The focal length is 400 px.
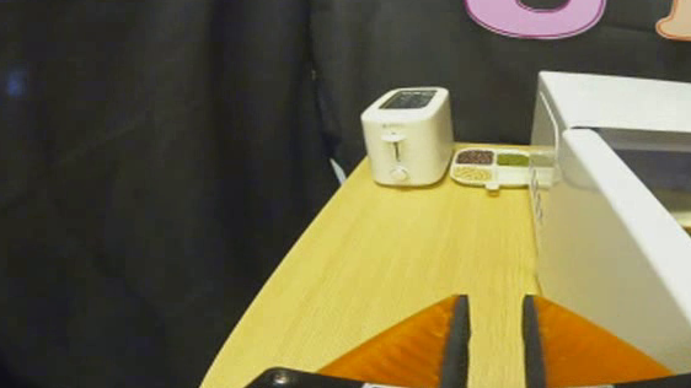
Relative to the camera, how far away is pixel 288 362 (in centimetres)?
37.3

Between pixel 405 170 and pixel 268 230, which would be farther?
pixel 268 230

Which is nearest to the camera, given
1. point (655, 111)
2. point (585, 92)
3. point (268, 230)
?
point (655, 111)

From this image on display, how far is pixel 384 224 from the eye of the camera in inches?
22.11

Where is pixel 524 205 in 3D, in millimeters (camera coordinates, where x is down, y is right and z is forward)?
(24, 269, 552)

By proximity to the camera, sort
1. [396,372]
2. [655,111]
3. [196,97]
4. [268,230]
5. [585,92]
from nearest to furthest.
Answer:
[396,372], [655,111], [585,92], [196,97], [268,230]

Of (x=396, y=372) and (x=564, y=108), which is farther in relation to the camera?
(x=564, y=108)

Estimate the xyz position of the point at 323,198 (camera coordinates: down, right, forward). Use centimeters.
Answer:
(1.2, -5.3, 94.4)

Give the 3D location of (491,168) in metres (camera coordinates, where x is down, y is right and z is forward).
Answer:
(-0.050, 0.256, 0.657)

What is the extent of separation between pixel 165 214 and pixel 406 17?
598 mm

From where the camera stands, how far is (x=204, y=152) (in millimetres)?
641

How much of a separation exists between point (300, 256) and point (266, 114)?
347mm

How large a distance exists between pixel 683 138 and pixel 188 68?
665 mm

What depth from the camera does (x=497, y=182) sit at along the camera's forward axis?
0.62 m

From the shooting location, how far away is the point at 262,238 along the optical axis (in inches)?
31.51

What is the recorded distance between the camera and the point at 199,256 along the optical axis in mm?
667

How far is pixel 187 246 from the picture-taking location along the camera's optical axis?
2.104ft

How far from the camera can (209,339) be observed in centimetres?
70.2

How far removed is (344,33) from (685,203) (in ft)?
2.28

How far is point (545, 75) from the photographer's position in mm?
469

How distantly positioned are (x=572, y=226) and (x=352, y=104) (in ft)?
2.05

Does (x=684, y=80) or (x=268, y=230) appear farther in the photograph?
(x=268, y=230)

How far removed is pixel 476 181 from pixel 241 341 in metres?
0.46
